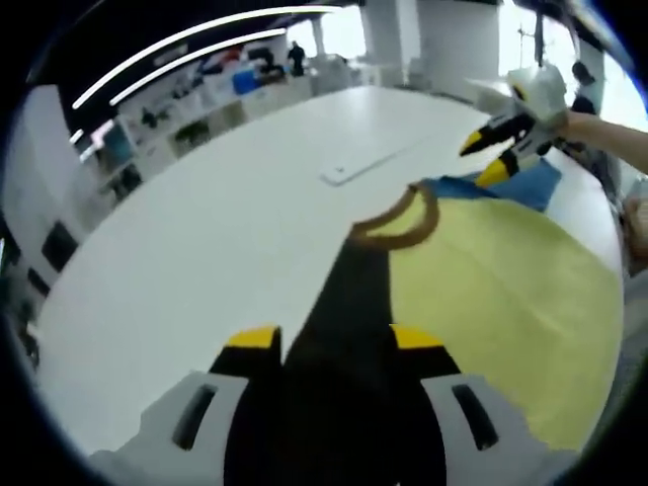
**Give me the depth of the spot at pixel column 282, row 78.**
approx. 1831 millimetres

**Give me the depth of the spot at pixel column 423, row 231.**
approx. 238 millimetres

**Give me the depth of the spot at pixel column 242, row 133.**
approx. 602 millimetres

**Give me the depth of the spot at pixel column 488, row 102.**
approx. 1388 millimetres

